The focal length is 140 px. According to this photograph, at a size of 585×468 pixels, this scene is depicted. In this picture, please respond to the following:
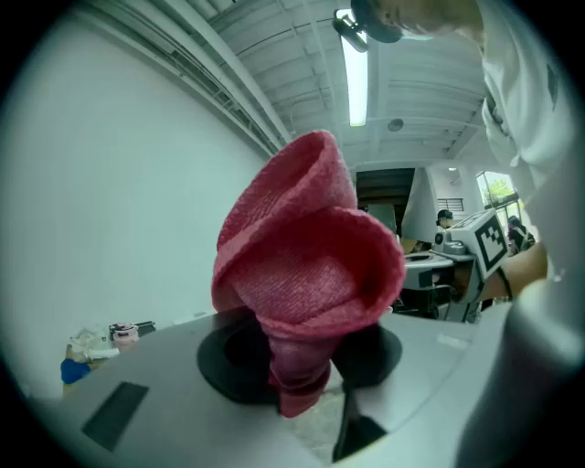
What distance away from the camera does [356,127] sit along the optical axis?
1718 mm

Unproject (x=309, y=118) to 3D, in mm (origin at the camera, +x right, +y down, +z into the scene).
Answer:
(231, -1647, 1637)

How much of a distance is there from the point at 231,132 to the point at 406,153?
2.943m

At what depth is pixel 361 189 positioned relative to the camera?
3.095 m

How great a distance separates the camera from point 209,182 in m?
1.152

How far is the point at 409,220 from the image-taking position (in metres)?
3.233

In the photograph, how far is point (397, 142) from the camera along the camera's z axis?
177.5cm

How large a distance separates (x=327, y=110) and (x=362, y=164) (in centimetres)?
136.7

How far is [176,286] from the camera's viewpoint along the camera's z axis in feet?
2.633

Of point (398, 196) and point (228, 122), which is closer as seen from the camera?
point (228, 122)

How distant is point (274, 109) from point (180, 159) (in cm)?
141.9

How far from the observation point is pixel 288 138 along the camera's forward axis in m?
1.631

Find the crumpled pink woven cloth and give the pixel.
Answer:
(306, 266)

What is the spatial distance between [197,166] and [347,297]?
1.439 metres

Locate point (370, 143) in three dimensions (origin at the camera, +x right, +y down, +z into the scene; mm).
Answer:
(1338, -1558, 1955)

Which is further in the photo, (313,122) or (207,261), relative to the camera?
(313,122)

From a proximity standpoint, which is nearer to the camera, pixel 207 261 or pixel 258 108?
pixel 207 261

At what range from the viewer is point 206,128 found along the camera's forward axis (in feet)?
3.409
